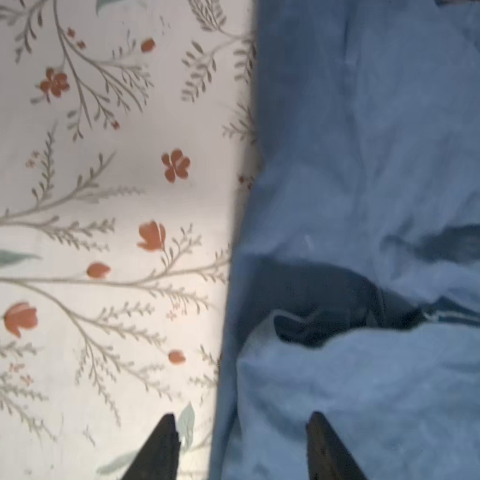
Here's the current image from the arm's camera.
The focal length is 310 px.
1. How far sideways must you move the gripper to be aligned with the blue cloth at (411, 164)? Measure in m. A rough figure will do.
Right: 0.12 m
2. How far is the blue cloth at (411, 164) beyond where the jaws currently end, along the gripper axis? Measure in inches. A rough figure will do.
6 in
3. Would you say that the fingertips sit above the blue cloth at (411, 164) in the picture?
No
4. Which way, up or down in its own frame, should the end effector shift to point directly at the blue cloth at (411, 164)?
Up
